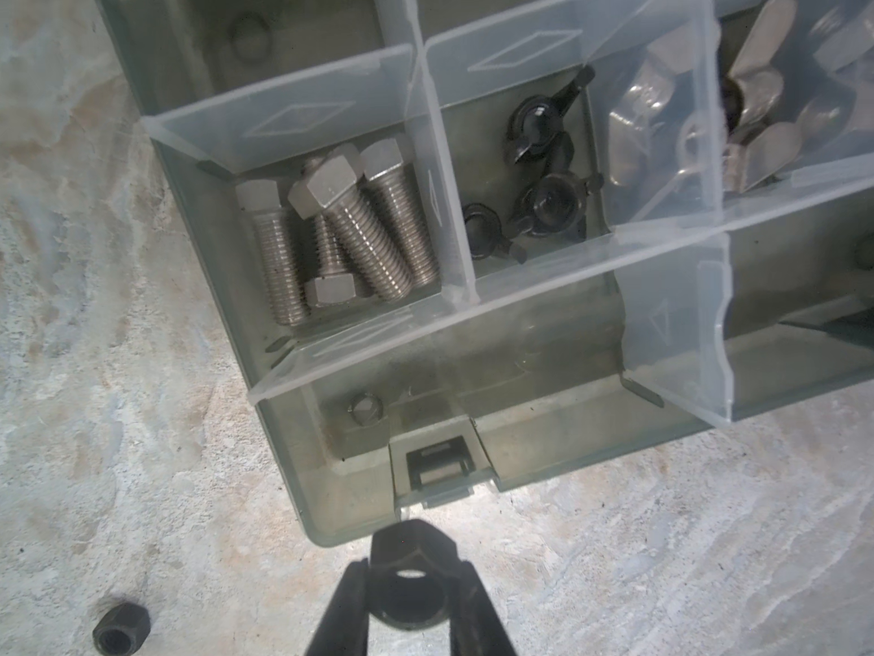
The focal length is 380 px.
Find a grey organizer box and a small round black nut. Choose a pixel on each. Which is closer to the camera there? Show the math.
Grey organizer box: pixel (720, 307), depth ≈ 11.6 cm
Small round black nut: pixel (121, 631), depth ≈ 19.3 cm
Compare the depths: 11.6 < 19.3
Answer: grey organizer box
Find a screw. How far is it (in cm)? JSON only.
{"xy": [261, 194], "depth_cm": 12.9}
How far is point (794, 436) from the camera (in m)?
0.196
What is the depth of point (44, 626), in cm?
19.6
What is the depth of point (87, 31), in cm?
13.8
